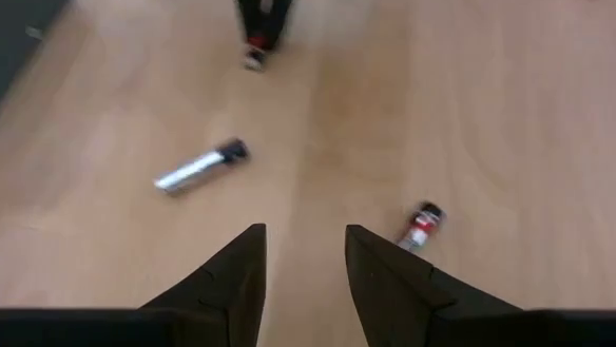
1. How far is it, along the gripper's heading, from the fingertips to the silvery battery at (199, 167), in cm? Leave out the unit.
5.5
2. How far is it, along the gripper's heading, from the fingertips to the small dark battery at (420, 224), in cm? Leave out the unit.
2.8
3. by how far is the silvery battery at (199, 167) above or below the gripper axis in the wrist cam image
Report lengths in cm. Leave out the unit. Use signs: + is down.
-0.7
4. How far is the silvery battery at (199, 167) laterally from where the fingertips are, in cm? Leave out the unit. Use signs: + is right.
-4.8
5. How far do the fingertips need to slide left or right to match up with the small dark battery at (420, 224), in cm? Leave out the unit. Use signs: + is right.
4.6
